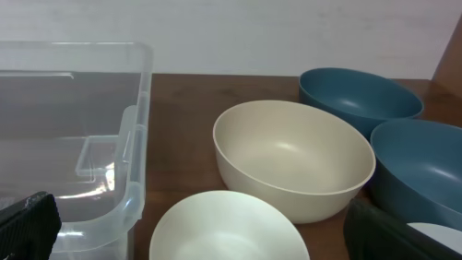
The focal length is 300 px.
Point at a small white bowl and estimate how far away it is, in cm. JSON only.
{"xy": [224, 236], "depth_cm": 27.3}
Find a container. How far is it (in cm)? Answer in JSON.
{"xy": [26, 116], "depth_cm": 38.0}
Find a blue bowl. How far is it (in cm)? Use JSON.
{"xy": [358, 95], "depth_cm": 50.2}
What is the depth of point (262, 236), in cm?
26.0
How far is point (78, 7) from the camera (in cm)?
53.0
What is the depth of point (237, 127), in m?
0.38
